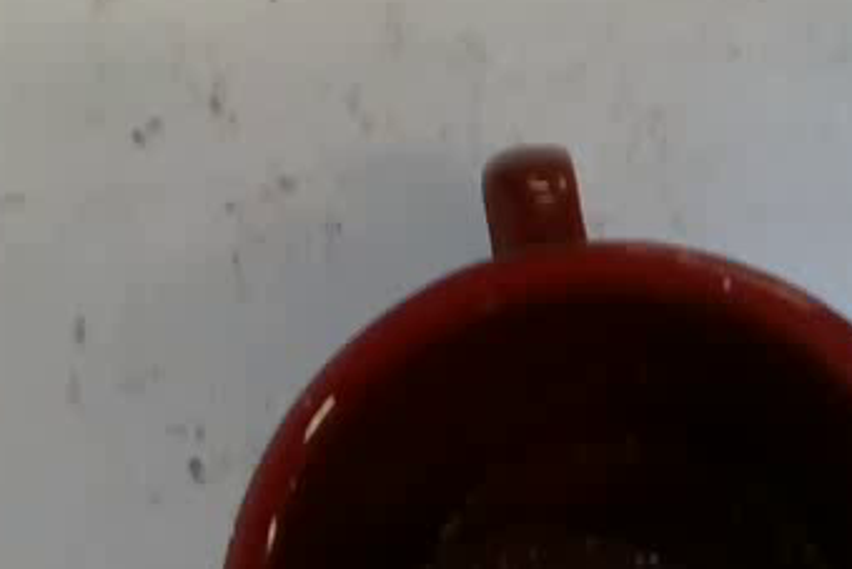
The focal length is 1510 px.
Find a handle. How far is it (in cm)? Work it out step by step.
Pixel: (529, 181)
Edges: (484, 206), (578, 190)
Apparent size = sqrt((578 - 484)^2 + (206 - 190)^2) = 95 px
Physical size: about 1.5 cm
Depth = focal length * physical size / apparent size = 1510 * 1.5 / 95 = 23.8 cm
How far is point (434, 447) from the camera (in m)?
0.239
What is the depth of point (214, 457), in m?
0.292
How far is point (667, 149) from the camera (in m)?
0.292
